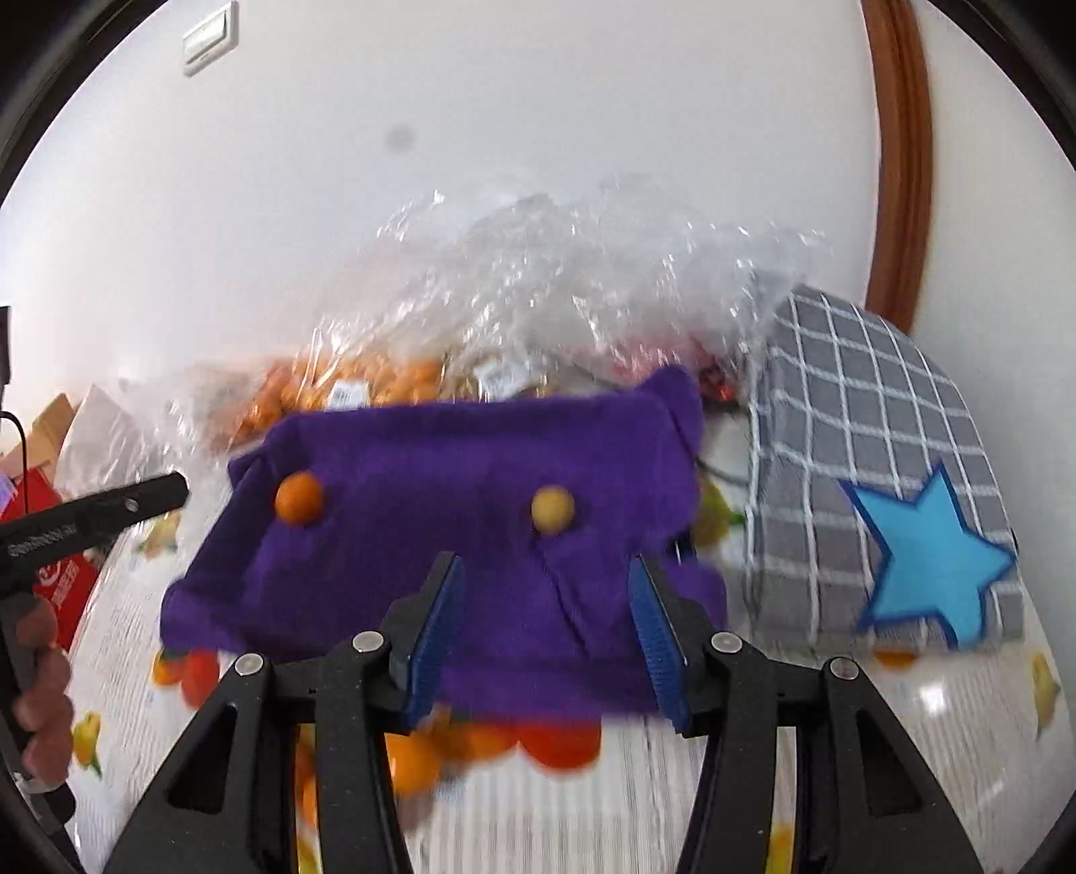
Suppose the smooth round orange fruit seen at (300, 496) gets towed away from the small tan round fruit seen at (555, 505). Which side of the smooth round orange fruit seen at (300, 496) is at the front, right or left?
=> left
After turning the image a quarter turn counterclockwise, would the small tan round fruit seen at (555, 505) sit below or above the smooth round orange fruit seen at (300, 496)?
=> above
